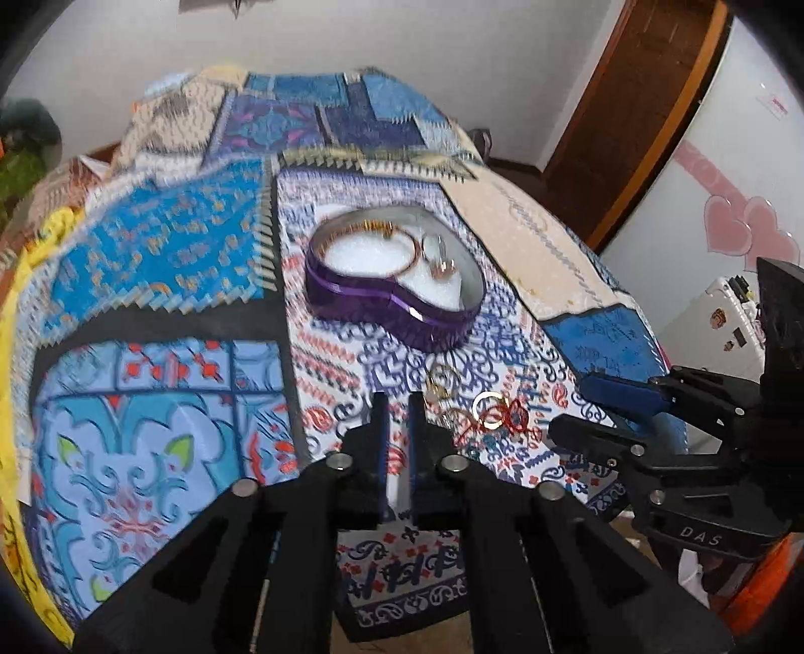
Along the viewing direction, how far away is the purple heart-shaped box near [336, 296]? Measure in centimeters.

15.2 centimeters

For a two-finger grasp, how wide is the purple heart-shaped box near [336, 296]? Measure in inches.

3.9 inches

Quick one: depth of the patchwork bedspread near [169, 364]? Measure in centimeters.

12.0 centimeters

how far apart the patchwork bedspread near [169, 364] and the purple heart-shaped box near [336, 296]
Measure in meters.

0.095 meters

